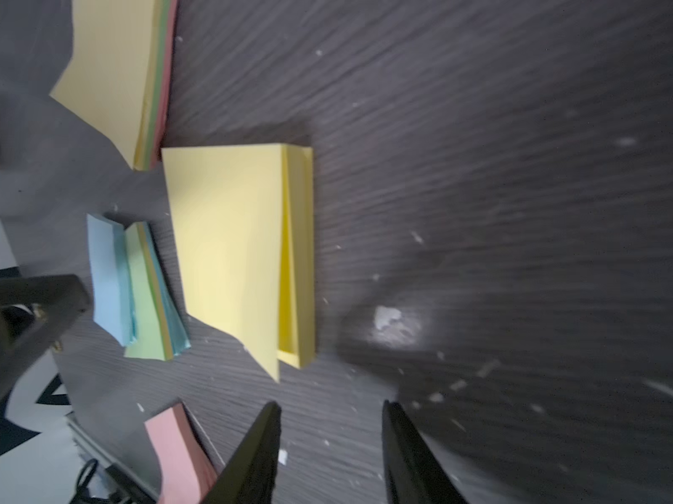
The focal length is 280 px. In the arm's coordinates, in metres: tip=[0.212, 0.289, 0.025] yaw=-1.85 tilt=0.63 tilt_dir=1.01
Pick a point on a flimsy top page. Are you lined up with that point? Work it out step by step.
Flimsy top page: at (227, 244)
Going straight down, the gripper lands at: (359, 389)
Error right in the image ≈ -0.051 m
Error up in the image ≈ 0.048 m
Image right, in the arm's axes = (cos(yaw), sin(yaw)) = (cos(-1.85), sin(-1.85)) = (-0.276, -0.961)
Image up, in the arm's axes = (-sin(yaw), cos(yaw)) = (0.961, -0.276)
Move = error right × image right + error up × image up = -0.051 × (-0.276, -0.961) + 0.048 × (0.961, -0.276) = (0.060, 0.036) m
Goal = tip + move = (0.212, 0.289) + (0.060, 0.036) = (0.272, 0.325) m
Length of the move = √(0.060² + 0.036²) = 0.070 m
Lined up (within 0.02 m)? 0.070 ≥ 0.02, so no
